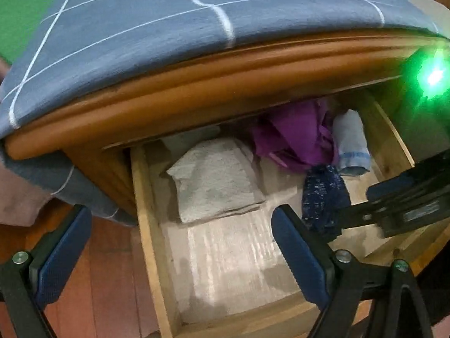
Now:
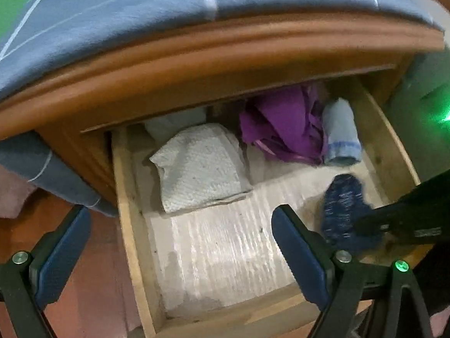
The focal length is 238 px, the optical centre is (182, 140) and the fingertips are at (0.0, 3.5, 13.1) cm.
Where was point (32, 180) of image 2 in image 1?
[55, 193]
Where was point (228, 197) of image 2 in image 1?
[242, 208]
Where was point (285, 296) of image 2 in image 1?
[295, 302]
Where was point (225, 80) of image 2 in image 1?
[239, 100]
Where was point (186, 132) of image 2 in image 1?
[202, 145]
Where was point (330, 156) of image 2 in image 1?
[341, 166]
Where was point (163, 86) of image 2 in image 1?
[181, 109]
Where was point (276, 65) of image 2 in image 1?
[287, 86]
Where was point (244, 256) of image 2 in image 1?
[257, 264]
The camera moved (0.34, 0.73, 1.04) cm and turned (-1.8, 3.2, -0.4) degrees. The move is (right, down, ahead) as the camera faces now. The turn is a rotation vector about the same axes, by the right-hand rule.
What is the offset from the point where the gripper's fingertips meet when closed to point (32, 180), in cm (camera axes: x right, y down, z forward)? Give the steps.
In image 1: (55, 193)
Lens distortion: too large to triangulate
Depth by eye ~ 18.7 cm
Right of the camera ~ -13.8 cm
Down from the camera ~ 3.7 cm
From the fingertips = (right, down, depth) - fingertips = (-13.8, 3.7, 18.7) - (0.0, 3.5, 13.1) = (-13.8, 0.2, 5.6) cm
Between the fingers? no
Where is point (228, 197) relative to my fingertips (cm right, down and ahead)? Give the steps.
In image 1: (242, 208)
Lens distortion: small
Corrected for the turn = (242, 208) rotated by (1.8, -3.2, 0.4) degrees = (227, 200)
Shift in y = 200 - 197 = 3 px, too small to triangulate
Depth by eye ~ 27.7 cm
Right of the camera ~ 5.5 cm
Down from the camera ~ 6.9 cm
From the fingertips = (right, down, depth) - fingertips = (5.5, 6.9, 27.7) - (0.0, 3.5, 13.1) = (5.5, 3.4, 14.6) cm
Between the fingers? no
